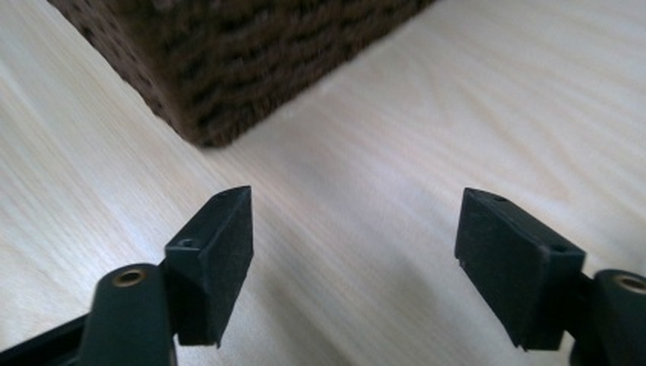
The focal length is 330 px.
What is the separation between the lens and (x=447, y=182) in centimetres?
13.7

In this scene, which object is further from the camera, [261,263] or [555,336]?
[261,263]

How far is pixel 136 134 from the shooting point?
0.469 feet

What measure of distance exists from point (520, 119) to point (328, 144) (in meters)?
0.091

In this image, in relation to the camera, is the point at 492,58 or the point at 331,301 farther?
the point at 492,58

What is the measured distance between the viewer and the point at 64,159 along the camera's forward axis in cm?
13.6

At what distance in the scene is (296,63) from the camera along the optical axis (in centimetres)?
14.0

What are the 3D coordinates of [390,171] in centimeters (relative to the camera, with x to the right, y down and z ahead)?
(2.9, -0.5, 13.9)

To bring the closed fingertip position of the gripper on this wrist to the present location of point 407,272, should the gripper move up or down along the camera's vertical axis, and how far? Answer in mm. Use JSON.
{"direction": "down", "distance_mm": 26}

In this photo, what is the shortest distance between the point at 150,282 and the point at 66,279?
0.266ft

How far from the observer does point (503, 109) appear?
15.6cm

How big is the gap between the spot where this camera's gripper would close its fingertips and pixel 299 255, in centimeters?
2.8

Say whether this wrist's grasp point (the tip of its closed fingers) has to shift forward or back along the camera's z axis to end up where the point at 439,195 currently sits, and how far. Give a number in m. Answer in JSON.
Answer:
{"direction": "forward", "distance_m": 0.022}

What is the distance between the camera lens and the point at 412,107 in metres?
0.154

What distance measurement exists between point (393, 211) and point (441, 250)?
2.3 cm

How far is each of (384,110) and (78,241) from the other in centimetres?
13.5

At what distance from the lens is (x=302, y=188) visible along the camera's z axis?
0.134 meters

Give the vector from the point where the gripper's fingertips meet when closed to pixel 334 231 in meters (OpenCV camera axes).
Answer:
(-0.004, 0.012, 0.014)

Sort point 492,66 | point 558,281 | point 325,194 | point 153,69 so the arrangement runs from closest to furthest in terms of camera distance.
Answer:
point 558,281, point 153,69, point 325,194, point 492,66

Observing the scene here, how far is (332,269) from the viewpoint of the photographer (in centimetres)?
11.9

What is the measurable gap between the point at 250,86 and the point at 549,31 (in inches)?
6.69

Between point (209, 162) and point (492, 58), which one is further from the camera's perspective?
point (492, 58)

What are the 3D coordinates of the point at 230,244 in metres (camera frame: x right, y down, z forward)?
(-0.021, 0.014, 0.077)

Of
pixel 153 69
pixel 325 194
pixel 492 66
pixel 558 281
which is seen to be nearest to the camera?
pixel 558 281

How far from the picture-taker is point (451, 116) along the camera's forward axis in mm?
153

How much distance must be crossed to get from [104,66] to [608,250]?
0.233 metres

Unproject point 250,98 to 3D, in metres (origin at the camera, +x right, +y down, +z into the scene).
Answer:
(-0.029, -0.034, 0.134)
